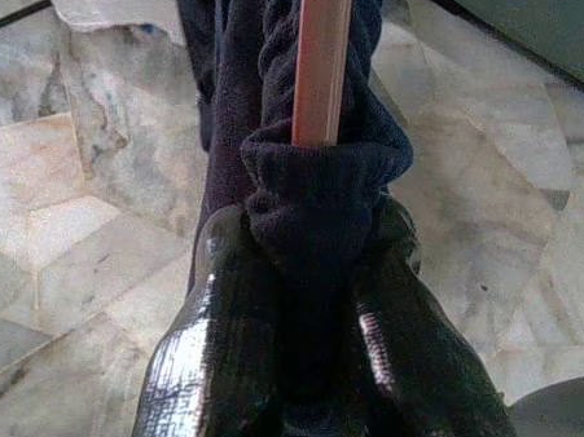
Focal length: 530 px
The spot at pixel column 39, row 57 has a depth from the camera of 107.1 centimetres.
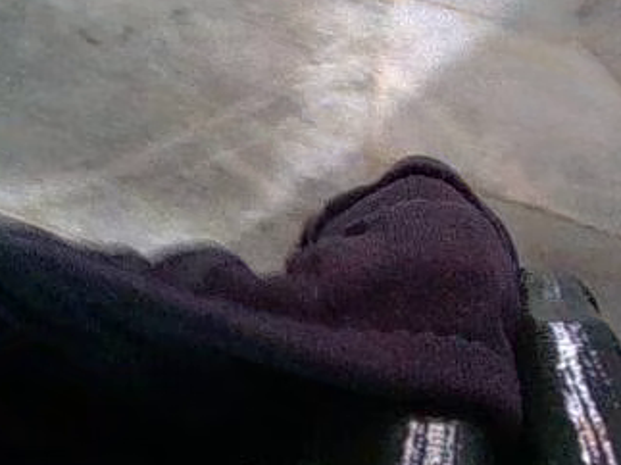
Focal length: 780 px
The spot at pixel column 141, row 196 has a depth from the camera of 75.9 centimetres.
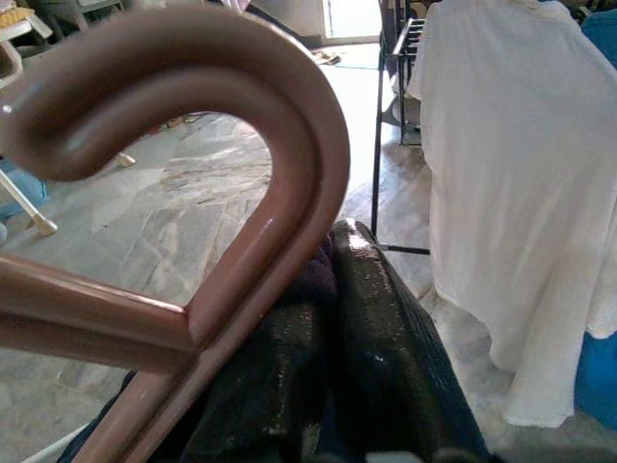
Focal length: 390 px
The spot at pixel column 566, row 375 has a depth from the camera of 60.2 centimetres.
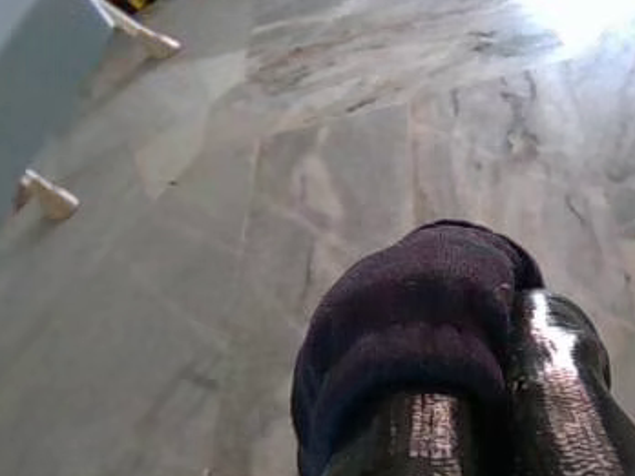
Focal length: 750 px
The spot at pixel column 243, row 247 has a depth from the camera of 132.3 centimetres.
